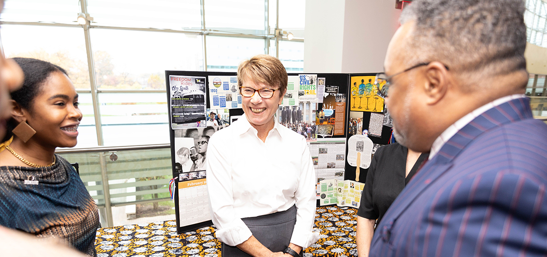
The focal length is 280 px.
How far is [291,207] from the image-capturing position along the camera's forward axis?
5.64ft

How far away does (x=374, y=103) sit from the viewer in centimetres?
264

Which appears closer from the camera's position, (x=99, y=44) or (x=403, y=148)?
(x=403, y=148)

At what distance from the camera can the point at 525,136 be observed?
0.55 m

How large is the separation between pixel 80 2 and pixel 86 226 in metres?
7.01

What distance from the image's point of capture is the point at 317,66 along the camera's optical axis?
154 inches

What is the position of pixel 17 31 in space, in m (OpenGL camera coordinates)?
(-5.61, 2.13, -6.22)

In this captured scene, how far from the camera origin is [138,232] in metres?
2.54

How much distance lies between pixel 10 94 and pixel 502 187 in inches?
65.4

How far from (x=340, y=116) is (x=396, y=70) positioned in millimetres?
2156

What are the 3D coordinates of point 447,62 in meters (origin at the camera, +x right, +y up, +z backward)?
(0.38, 0.14, -0.62)

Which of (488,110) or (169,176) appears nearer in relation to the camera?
(488,110)

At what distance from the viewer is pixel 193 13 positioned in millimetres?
7359

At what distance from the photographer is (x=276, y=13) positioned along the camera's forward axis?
26.9ft

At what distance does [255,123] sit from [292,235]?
2.28 feet

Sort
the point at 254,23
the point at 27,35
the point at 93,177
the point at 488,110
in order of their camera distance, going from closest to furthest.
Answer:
1. the point at 488,110
2. the point at 93,177
3. the point at 27,35
4. the point at 254,23

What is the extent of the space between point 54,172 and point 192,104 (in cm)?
121

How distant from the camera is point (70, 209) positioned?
126 cm

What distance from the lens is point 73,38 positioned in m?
6.55

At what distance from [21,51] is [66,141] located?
23.3 ft

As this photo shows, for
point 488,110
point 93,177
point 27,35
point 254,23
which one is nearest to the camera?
point 488,110

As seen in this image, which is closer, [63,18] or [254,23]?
[63,18]

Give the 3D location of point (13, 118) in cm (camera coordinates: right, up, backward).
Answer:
(-105, 4, -115)
